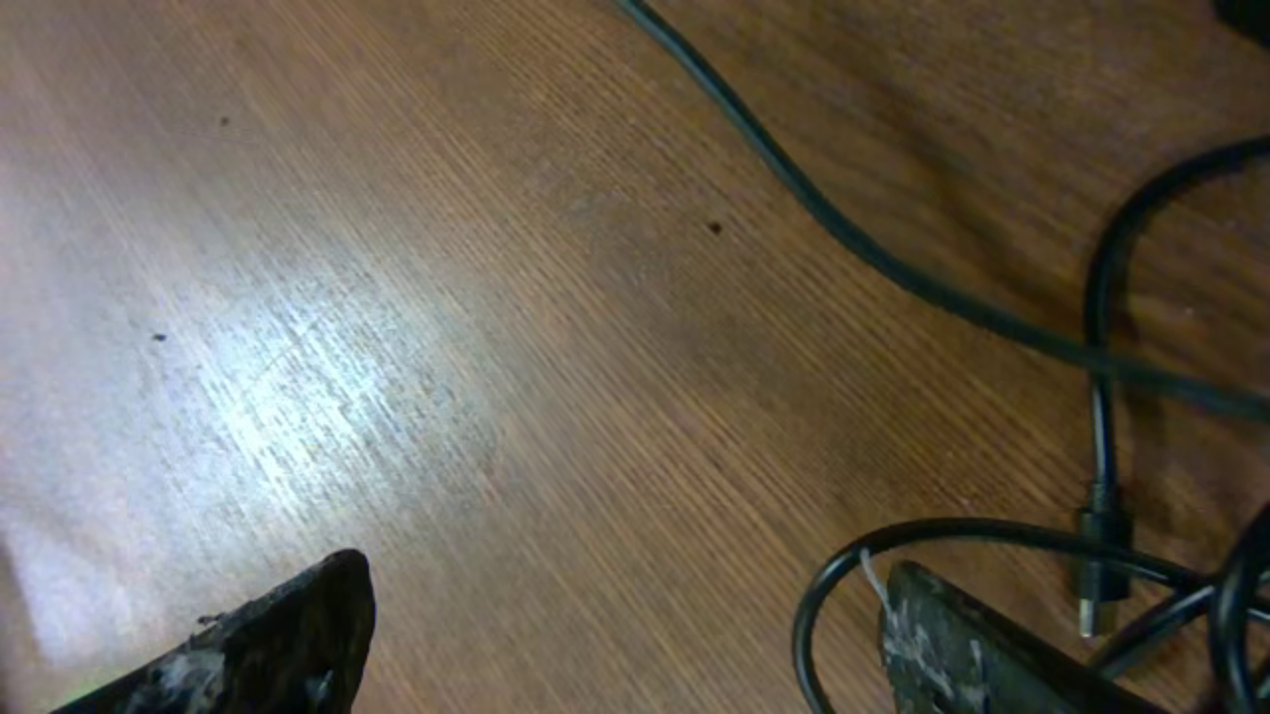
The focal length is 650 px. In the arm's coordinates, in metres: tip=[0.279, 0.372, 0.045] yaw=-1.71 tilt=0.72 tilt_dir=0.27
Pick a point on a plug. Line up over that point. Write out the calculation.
Plug: pixel (1104, 524)
Spot straight below the gripper: (709, 559)
Gap right in the image ≈ 0.077 m
Gap up in the image ≈ 0.009 m
Image right, in the arm's axes = (cos(yaw), sin(yaw)) = (cos(-1.71), sin(-1.71)) = (-0.139, -0.990)
Image up, in the arm's axes = (-sin(yaw), cos(yaw)) = (0.990, -0.139)
Move = gap right · image right + gap up · image up = 0.077 · (-0.139, -0.990) + 0.009 · (0.990, -0.139) = (-0.002, -0.077) m
Goal = tip + move = (0.279, 0.372) + (-0.002, -0.077) = (0.277, 0.295) m
Distance to move = √((-0.002)² + (-0.077)²) = 0.077 m
Lined up already (within 0.02 m)? 0.077 ≥ 0.02, so no
